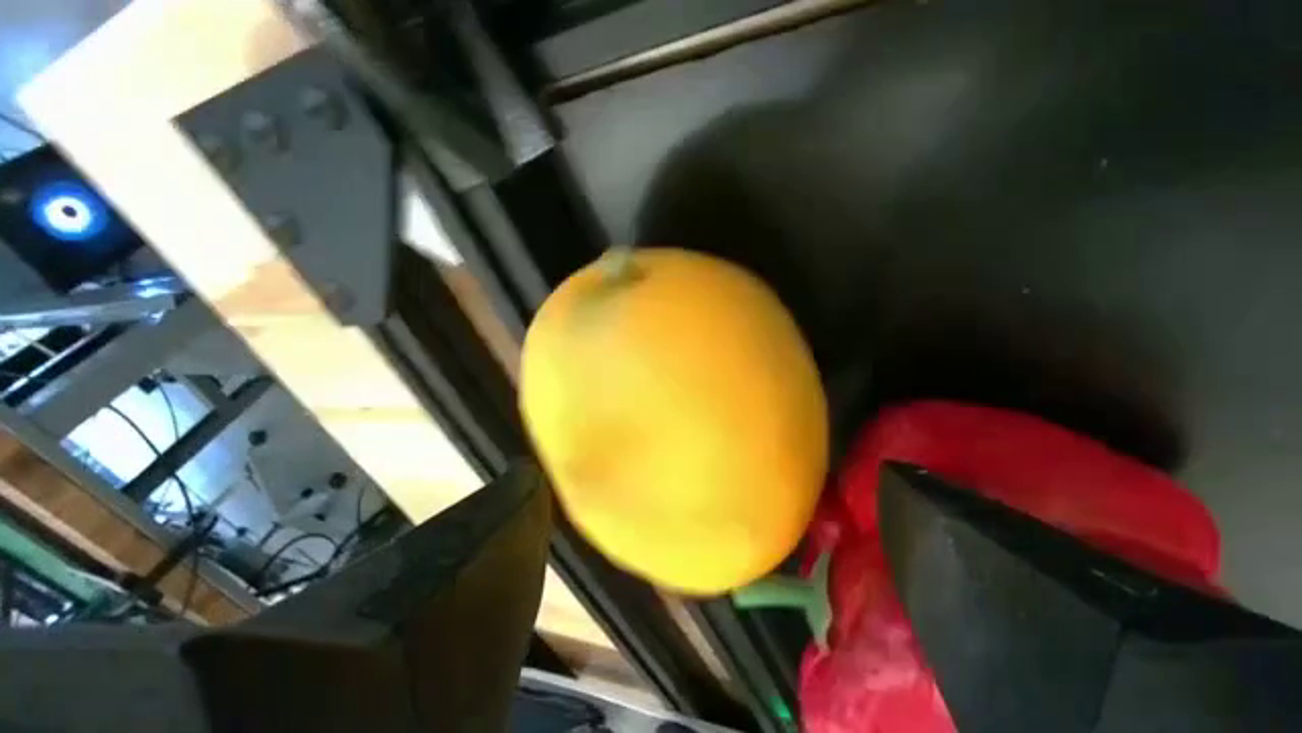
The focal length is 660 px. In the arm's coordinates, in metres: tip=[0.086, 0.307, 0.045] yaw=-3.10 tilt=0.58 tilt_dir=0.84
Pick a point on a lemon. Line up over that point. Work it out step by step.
Lemon: at (676, 416)
Going straight down, the gripper lands at: (717, 488)
Gap right in the picture: about -0.009 m
Gap up in the picture: about 0.010 m
Picture right, in the arm's axes = (cos(yaw), sin(yaw)) = (cos(-3.10), sin(-3.10)) = (-0.999, -0.042)
Picture up, in the arm's axes = (-sin(yaw), cos(yaw)) = (0.042, -0.999)
Move = gap right * picture right + gap up * picture up = -0.009 * (-0.999, -0.042) + 0.010 * (0.042, -0.999) = (0.009, -0.010) m
Goal = tip + move = (0.086, 0.307) + (0.009, -0.010) = (0.095, 0.297) m
Distance to move = sqrt(0.009^2 + (-0.010)^2) = 0.013 m
Already lined up (within 0.02 m)? 0.013 < 0.02, so yes
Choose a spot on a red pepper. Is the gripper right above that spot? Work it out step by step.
Red pepper: at (1058, 477)
Going straight down, the gripper lands at: (717, 488)
Gap right in the picture: about 0.054 m
Gap up in the picture: about -0.005 m
Picture right, in the arm's axes = (cos(yaw), sin(yaw)) = (cos(-3.10), sin(-3.10)) = (-0.999, -0.042)
Picture up, in the arm's axes = (-sin(yaw), cos(yaw)) = (0.042, -0.999)
Move = gap right * picture right + gap up * picture up = 0.054 * (-0.999, -0.042) + (-0.005) * (0.042, -0.999) = (-0.054, 0.003) m
Goal = tip + move = (0.086, 0.307) + (-0.054, 0.003) = (0.032, 0.310) m
Distance to move = sqrt((-0.054)^2 + 0.003^2) = 0.054 m
Lined up (within 0.02 m)? 0.054 >= 0.02, so no
